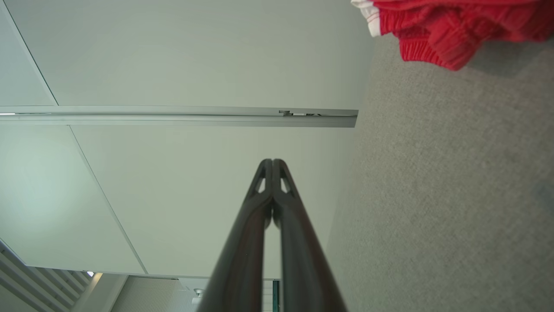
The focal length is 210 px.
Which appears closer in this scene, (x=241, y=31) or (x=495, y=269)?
(x=495, y=269)

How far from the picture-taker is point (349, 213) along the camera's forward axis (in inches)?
15.65

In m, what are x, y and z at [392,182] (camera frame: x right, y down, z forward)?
(0.136, 0.034, 0.245)

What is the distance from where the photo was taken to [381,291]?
0.262m

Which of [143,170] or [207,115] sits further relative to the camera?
[143,170]

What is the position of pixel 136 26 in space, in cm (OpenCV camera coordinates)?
(-37.2, -33.8, 55.3)

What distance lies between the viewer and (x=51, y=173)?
81.2 cm

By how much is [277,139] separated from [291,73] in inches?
8.78

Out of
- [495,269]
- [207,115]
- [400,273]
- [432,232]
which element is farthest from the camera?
[207,115]

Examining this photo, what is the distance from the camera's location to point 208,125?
71.1 centimetres

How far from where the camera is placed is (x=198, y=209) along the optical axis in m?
0.930

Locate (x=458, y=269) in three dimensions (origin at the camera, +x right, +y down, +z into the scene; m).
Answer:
(0.138, 0.088, 0.153)

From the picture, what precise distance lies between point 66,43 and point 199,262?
113.6 centimetres

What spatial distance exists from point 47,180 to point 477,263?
50.20 inches

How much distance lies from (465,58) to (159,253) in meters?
1.420

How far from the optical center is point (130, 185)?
0.861 m

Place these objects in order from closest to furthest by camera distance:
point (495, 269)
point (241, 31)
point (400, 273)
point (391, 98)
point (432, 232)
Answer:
point (495, 269) → point (432, 232) → point (400, 273) → point (391, 98) → point (241, 31)

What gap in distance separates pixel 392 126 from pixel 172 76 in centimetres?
61.8

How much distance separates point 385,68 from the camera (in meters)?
0.282

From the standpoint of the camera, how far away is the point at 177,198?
899 millimetres

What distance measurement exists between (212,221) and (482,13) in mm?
1037

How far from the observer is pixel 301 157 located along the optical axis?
0.783 m

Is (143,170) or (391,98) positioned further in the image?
(143,170)
